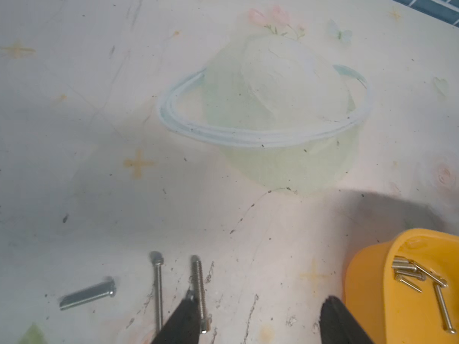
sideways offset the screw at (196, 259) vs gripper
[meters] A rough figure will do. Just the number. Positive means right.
-0.05
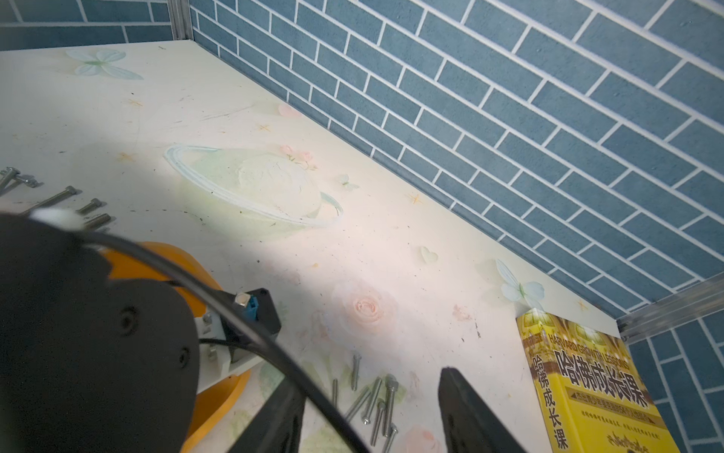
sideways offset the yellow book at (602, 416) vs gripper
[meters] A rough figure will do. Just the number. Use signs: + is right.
0.29
